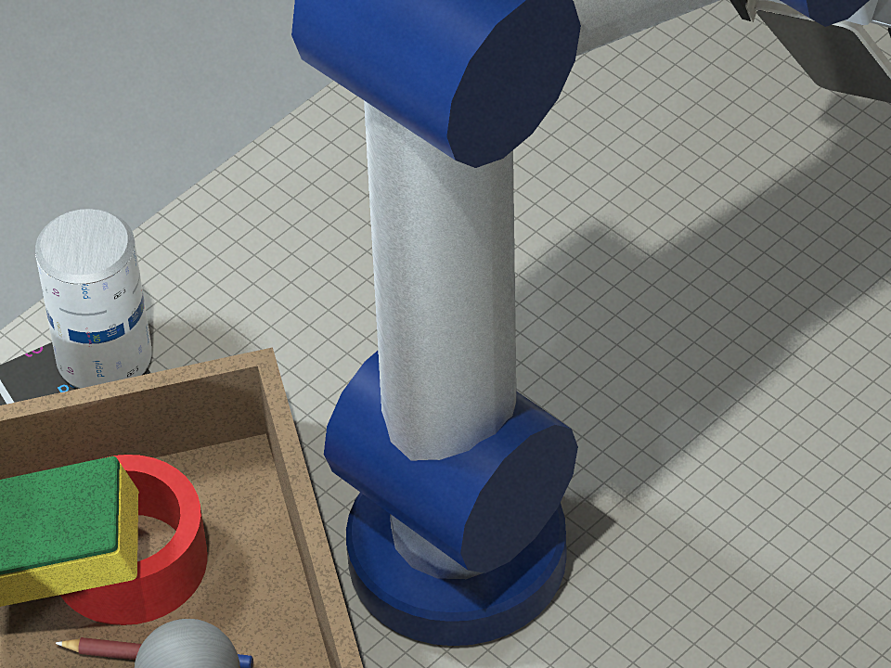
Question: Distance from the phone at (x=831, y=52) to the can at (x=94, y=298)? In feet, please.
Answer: 1.7

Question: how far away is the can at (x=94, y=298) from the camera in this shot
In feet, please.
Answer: 7.9

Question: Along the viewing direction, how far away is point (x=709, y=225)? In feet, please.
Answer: 8.4

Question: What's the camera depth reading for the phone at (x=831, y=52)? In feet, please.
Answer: 8.0

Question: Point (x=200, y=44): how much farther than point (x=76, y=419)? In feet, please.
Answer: 5.1

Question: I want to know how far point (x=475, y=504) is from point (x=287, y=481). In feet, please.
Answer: 0.6

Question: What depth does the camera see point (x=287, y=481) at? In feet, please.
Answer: 7.8

